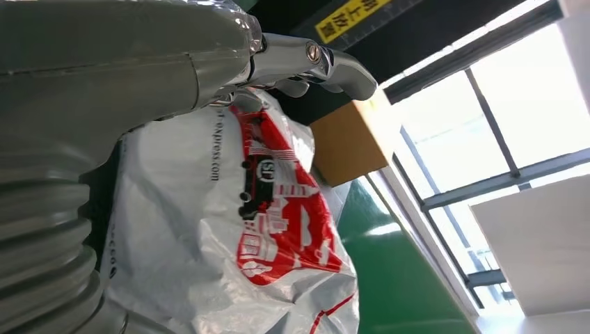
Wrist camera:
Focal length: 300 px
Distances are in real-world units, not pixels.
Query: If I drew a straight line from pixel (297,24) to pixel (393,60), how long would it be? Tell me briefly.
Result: Approximately 97 millimetres.
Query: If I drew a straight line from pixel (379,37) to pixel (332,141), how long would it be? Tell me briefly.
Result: Approximately 160 millimetres.
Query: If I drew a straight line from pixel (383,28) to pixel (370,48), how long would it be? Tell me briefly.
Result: Approximately 19 millimetres.
